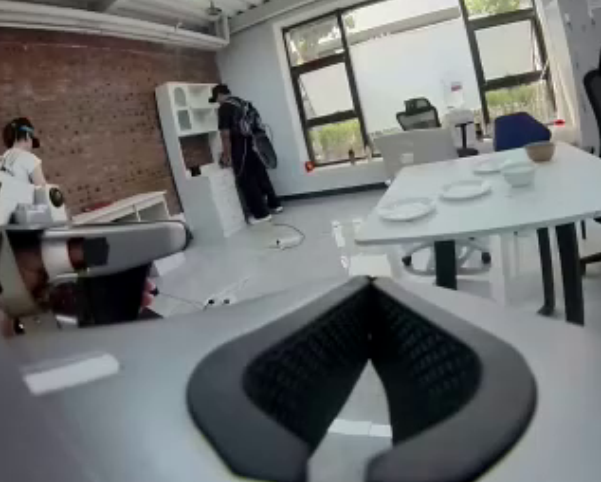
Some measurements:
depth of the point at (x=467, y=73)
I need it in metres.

2.686 m

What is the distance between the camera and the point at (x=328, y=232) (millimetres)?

2849 mm

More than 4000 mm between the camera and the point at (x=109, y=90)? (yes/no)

no

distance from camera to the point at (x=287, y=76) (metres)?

3.637 m

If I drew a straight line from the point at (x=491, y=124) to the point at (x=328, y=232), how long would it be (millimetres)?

2438 mm

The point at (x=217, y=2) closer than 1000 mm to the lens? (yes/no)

no

